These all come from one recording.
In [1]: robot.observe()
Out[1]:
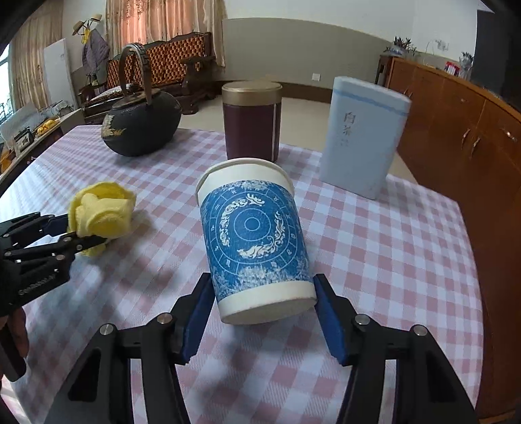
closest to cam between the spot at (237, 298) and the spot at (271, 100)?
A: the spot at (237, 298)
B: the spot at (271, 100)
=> A
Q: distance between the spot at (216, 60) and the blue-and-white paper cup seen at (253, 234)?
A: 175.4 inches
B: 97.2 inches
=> B
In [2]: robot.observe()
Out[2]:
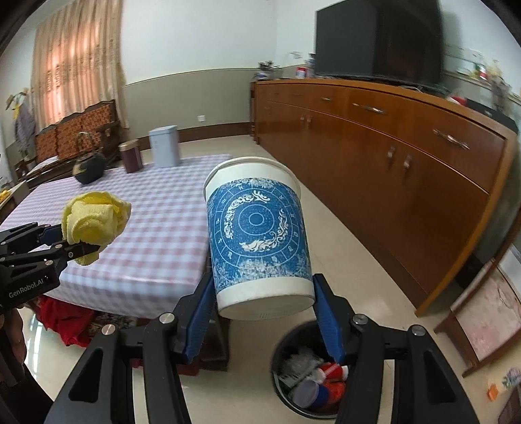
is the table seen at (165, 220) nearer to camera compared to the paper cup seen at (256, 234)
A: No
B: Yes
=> A
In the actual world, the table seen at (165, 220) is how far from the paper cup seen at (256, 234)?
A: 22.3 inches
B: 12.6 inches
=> B
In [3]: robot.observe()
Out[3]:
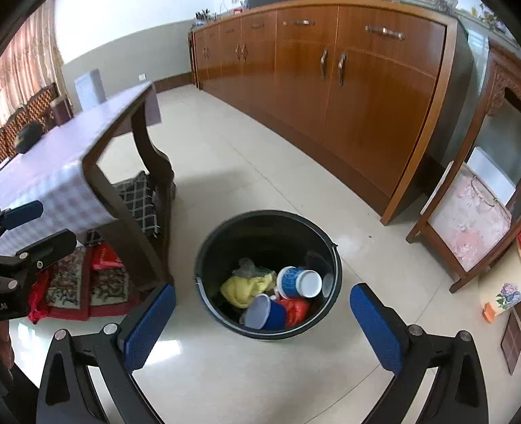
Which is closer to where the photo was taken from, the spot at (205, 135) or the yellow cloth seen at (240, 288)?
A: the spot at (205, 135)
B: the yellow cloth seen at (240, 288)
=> B
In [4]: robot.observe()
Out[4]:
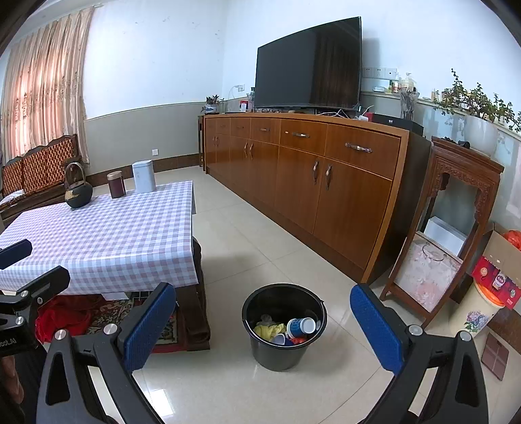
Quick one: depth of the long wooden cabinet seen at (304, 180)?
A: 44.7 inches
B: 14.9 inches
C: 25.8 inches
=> A
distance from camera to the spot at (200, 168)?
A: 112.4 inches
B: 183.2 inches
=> A
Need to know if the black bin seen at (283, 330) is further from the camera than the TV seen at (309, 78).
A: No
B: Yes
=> A
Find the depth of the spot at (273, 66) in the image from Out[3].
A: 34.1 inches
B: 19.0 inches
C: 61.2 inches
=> A
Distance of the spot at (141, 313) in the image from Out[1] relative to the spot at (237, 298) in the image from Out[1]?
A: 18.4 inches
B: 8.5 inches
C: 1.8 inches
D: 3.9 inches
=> D
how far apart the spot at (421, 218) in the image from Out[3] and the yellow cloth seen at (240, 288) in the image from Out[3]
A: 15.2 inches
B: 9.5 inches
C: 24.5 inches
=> C
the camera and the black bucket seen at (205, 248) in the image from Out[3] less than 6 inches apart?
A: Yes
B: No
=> B
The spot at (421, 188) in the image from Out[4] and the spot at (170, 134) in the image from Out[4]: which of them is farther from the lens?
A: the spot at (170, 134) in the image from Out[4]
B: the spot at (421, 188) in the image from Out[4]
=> A
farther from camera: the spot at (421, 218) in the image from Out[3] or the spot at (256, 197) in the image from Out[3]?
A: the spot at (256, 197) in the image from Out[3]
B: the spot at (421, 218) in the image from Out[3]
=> A
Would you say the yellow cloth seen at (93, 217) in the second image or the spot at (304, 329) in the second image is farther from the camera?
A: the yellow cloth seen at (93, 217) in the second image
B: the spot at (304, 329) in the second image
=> B
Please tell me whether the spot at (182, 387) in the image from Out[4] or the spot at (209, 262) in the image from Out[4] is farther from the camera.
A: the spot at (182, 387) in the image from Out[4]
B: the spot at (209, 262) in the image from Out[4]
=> B
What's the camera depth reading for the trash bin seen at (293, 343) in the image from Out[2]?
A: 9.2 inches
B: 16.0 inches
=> B
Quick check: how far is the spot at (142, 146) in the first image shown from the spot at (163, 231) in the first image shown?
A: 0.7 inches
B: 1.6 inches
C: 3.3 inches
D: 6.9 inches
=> D
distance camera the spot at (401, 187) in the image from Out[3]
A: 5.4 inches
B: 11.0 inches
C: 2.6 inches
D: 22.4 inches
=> D
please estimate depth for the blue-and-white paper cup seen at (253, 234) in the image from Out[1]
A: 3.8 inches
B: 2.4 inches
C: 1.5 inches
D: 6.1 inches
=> A
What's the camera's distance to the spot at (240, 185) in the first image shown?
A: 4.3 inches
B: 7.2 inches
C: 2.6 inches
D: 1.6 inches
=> A
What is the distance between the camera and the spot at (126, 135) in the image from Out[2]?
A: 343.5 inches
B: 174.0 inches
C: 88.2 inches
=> C
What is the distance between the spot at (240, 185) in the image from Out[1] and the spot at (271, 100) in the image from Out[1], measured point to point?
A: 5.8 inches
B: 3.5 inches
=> A
